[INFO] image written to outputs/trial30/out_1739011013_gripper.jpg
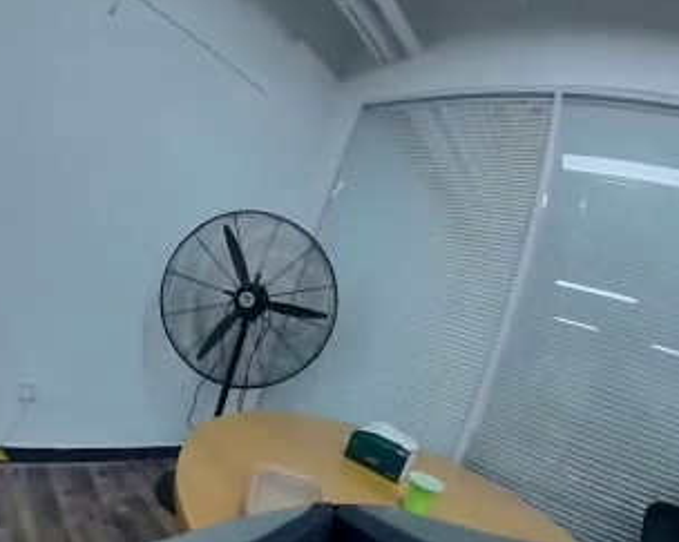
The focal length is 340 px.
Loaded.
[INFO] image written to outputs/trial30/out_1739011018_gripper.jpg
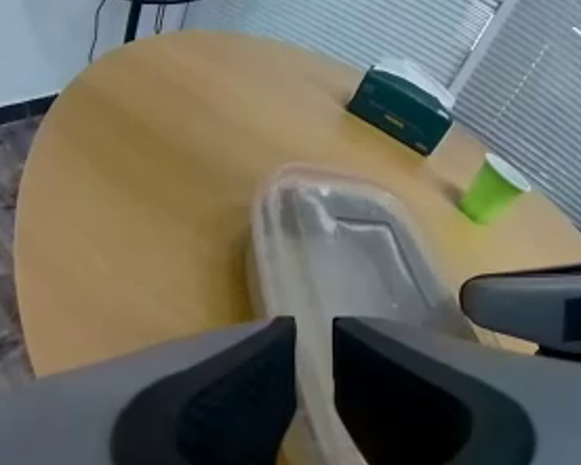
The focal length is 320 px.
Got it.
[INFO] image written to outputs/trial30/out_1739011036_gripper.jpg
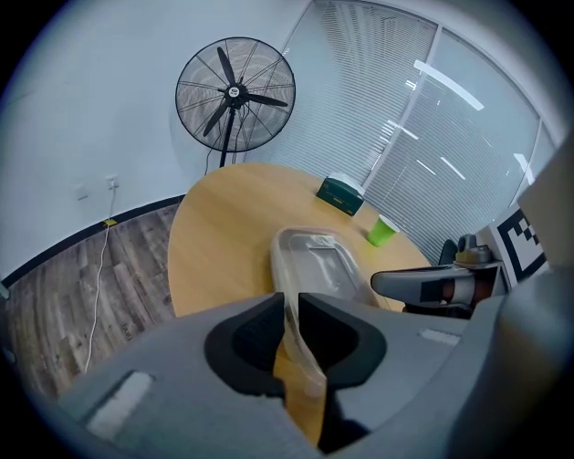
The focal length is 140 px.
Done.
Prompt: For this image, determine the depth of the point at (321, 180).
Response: About 0.7 meters

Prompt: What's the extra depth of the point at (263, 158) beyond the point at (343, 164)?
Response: About 0.3 meters

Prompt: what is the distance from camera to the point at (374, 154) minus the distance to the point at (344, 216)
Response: About 0.3 meters

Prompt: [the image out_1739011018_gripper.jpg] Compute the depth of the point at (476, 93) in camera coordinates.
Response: About 0.8 meters

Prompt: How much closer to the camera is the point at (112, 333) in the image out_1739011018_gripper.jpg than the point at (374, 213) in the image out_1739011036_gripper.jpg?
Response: 0.5 meters

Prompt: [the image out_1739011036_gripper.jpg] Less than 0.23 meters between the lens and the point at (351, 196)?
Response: No

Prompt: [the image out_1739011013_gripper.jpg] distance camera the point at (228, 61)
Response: About 1.6 meters

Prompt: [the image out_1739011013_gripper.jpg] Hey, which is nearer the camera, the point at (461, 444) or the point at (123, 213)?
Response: The point at (461, 444)

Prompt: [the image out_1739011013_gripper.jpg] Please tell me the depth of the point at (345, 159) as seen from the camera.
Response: About 2.0 meters

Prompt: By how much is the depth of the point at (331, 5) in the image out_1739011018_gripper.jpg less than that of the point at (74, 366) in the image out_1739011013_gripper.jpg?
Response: 0.4 meters

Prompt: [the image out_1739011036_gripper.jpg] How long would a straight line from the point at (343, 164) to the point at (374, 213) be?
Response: About 0.4 meters

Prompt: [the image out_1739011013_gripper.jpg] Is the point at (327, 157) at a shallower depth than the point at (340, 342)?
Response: No

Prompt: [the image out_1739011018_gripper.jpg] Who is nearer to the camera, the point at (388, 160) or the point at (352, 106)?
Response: The point at (388, 160)

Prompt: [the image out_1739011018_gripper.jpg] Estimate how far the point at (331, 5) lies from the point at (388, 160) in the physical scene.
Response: About 0.8 meters

